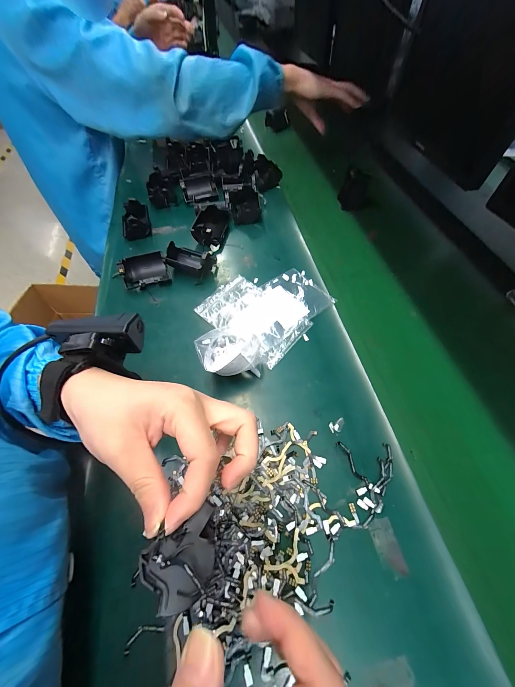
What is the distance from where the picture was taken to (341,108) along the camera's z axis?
0.517 metres

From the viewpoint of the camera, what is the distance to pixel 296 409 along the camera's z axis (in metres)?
0.307

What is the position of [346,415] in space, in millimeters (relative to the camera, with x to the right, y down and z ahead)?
(105, 85, 305)

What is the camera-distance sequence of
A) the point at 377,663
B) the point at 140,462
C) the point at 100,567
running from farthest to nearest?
1. the point at 100,567
2. the point at 377,663
3. the point at 140,462

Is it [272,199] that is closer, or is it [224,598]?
[224,598]

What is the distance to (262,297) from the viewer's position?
1.324 ft

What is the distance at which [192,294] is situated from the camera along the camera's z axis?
40.8 cm

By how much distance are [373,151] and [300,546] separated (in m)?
0.805

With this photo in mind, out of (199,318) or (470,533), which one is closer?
(470,533)

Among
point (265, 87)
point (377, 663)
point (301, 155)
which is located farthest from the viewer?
point (301, 155)

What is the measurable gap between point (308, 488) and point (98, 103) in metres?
0.794

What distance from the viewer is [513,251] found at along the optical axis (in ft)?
1.408

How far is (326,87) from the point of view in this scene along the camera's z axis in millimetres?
486

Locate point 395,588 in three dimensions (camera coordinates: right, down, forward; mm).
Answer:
(122, 216, 227)

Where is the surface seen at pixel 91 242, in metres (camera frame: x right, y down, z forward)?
(-0.505, -0.309, 0.784)

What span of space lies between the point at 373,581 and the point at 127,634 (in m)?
0.213

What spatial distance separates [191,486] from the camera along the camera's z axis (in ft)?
0.471

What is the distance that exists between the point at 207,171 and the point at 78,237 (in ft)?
1.649

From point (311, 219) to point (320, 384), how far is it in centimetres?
45.6

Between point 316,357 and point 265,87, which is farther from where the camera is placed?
point 265,87

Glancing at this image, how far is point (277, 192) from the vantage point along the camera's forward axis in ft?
1.894

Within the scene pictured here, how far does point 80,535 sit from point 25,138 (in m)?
0.863

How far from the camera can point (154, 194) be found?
53.9 cm
